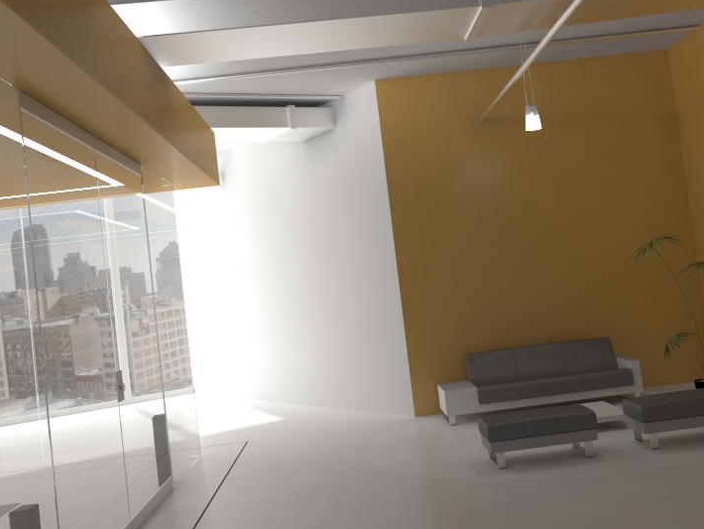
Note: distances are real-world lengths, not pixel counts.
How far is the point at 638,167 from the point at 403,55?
3659mm

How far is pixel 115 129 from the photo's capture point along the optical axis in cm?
721

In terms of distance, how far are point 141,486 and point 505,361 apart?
5.17 meters

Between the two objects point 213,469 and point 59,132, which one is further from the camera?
point 213,469

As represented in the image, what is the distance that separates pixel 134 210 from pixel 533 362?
17.8 ft

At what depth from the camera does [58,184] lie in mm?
6315

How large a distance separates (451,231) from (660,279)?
2882mm

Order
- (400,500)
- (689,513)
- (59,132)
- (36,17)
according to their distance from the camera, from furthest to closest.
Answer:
(400,500)
(59,132)
(689,513)
(36,17)

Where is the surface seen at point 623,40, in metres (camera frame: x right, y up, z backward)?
(3.47, 2.86, -11.02)

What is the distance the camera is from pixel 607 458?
310 inches

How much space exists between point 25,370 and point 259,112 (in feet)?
24.2

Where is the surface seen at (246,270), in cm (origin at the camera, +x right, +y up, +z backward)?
(-188, -10, -1580)

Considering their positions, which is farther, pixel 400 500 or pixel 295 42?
pixel 295 42

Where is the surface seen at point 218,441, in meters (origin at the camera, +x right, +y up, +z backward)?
(-1.73, -2.29, -11.63)

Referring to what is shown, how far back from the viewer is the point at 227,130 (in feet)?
39.5

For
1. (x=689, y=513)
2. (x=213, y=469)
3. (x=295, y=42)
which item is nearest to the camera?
(x=689, y=513)

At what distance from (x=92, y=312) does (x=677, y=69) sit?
8.44 meters

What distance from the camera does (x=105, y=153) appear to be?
7687mm

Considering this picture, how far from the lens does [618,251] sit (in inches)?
460

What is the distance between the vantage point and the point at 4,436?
4.87 meters

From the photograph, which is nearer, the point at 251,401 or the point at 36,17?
the point at 36,17

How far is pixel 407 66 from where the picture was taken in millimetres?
11131

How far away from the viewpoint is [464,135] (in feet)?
38.4
